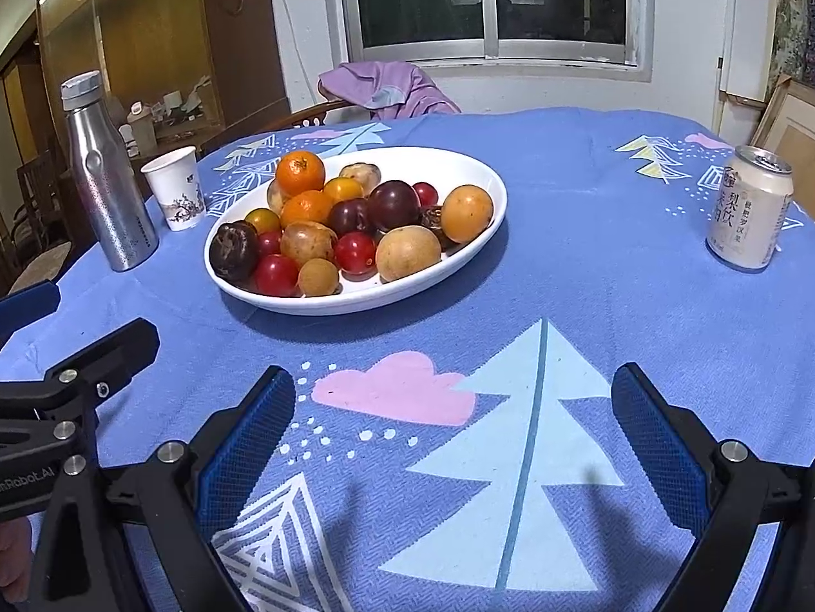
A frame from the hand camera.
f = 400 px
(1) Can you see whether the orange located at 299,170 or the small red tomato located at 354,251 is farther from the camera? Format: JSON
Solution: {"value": "orange"}
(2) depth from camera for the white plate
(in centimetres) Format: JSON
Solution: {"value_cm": 38.9}
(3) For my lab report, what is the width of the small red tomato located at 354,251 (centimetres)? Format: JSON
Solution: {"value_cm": 2.9}
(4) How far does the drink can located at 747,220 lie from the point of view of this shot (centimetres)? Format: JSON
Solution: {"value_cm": 24.3}
